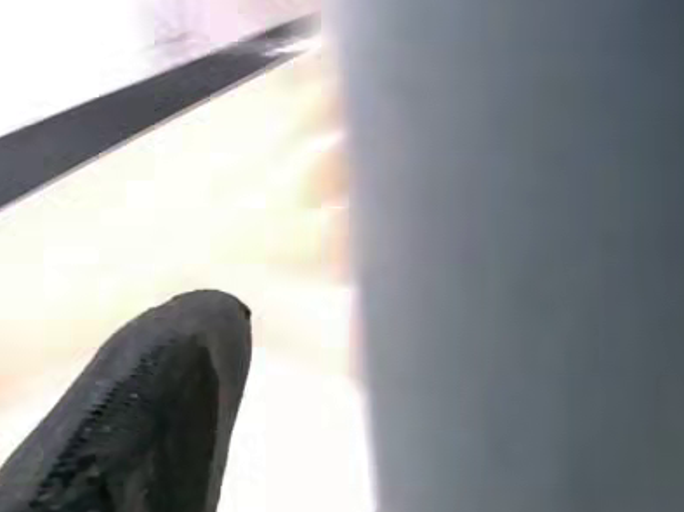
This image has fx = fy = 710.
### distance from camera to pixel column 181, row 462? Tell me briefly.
That's 0.076 m.

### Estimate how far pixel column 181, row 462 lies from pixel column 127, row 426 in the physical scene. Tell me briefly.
They're about 0.009 m apart.

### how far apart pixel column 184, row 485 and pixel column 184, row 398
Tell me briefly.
My estimate is 0.009 m.

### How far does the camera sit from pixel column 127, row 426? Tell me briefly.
0.070 m or so.

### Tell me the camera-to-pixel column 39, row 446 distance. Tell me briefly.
Approximately 0.068 m.

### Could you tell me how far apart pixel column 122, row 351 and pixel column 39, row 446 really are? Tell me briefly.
About 0.015 m apart.

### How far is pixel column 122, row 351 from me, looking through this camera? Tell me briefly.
0.080 m.

